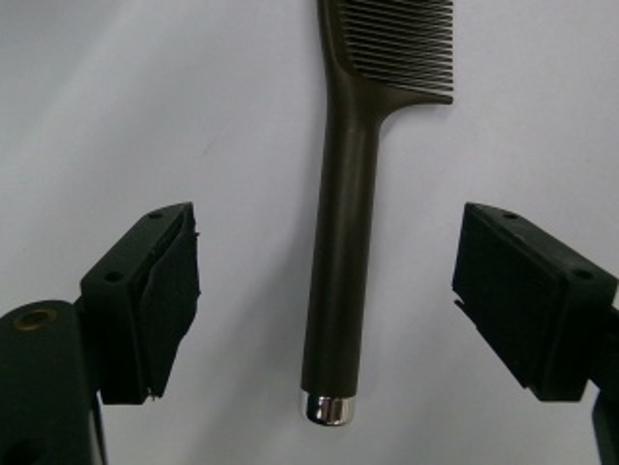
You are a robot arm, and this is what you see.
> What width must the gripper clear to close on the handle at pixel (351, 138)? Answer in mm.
~17 mm
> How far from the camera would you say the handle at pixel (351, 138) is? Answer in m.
~0.139 m
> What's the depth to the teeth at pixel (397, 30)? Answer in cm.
~14.8 cm
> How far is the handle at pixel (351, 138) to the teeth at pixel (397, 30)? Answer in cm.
~4.5 cm
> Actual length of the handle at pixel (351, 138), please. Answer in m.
~0.103 m
